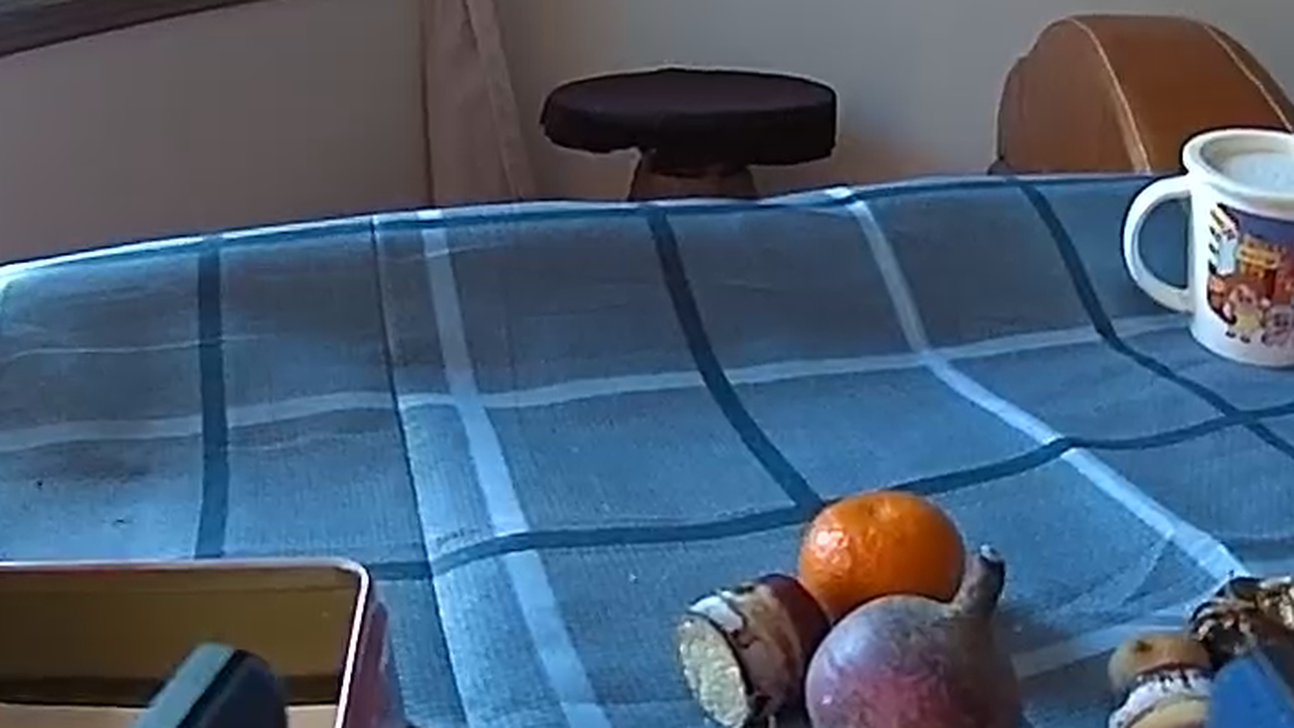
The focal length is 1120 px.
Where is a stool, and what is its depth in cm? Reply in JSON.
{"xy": [698, 130], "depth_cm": 212.7}
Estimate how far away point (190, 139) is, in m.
1.637
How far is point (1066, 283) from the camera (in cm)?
55.7
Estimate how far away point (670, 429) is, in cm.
43.8
